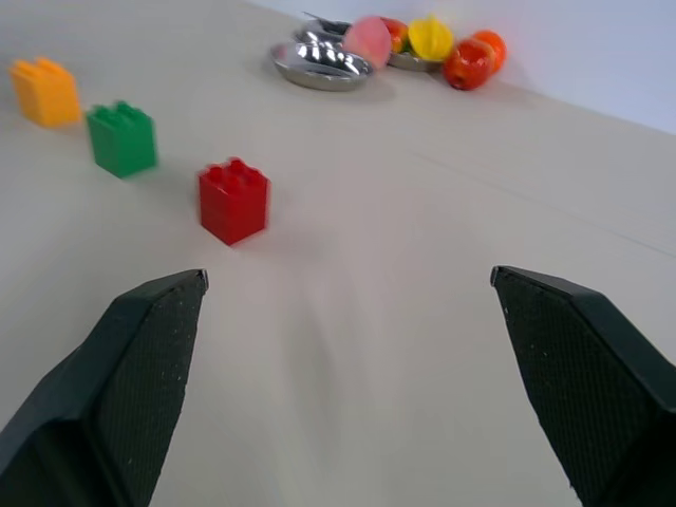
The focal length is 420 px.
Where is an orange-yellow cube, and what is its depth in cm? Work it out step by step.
Location: (45, 89)
Opposite edges: (37, 58), (55, 126)
Apparent size = √((55 − 37)² + (126 − 58)²) = 70 px
True size ≈ 5.4 cm
Depth = focal length × true size ÷ apparent size = 420 × 5.4 ÷ 70 = 32.4 cm
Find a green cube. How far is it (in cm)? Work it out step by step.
Location: (120, 129)
Opposite edges: (116, 103), (130, 175)
Apparent size = √((130 − 116)² + (175 − 103)²) = 73 px
True size ≈ 5.0 cm
Depth = focal length × true size ÷ apparent size = 420 × 5.0 ÷ 73 = 28.8 cm
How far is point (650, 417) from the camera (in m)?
0.06
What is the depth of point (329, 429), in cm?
17.2
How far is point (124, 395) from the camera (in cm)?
6.2
